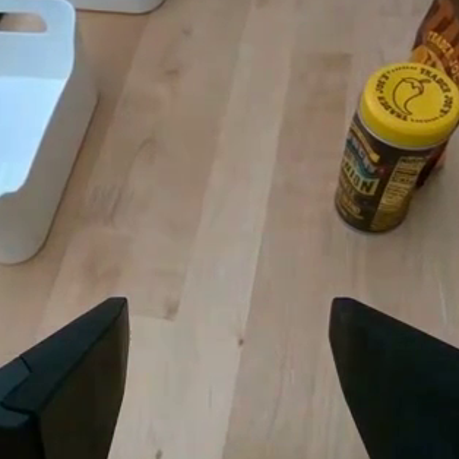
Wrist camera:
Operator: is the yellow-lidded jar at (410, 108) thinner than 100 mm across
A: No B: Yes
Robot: B
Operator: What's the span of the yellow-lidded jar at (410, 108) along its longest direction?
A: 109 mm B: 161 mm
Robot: A
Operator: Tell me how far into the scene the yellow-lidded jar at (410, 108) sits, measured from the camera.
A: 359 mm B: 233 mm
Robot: B
